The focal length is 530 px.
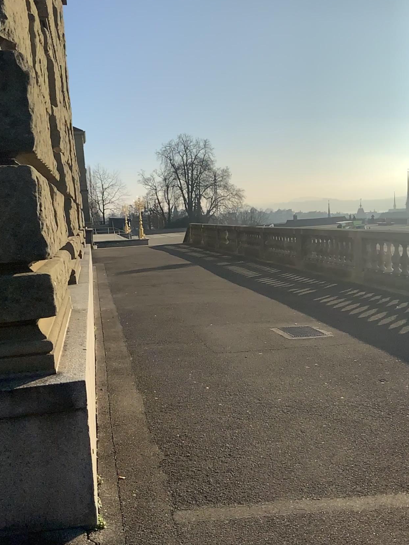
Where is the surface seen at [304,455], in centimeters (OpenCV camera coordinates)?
(61, 112, 323)

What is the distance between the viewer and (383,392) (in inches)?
164

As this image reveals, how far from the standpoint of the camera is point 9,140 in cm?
237

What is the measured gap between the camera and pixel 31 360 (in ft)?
8.22

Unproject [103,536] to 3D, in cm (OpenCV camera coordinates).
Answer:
(-48, 124, 245)

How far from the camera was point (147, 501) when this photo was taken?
2.74 meters

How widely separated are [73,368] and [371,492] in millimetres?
1713

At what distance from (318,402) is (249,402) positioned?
20.5 inches

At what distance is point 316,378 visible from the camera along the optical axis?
14.6 ft

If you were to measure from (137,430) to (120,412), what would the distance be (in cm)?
36

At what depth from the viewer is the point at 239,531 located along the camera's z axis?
8.11ft

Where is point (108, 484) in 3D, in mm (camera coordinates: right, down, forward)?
(-562, 1241, 3047)

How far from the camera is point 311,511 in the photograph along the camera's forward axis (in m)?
2.62

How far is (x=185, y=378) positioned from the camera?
452cm

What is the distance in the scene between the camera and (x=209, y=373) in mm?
4630
